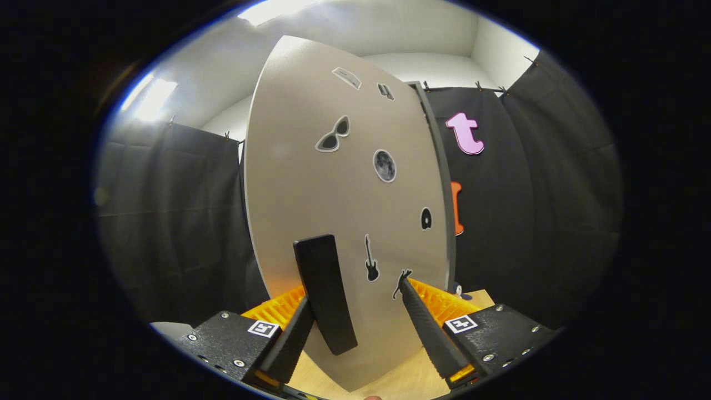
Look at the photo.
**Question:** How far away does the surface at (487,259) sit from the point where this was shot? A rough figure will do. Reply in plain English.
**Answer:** It's 78 centimetres away.

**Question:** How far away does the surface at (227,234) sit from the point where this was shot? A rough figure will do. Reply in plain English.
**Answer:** It's 89 centimetres away.

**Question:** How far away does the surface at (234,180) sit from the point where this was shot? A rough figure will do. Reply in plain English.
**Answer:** It's 102 centimetres away.

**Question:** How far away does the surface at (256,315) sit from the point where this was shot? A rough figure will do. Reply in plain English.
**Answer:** It's 8 centimetres away.

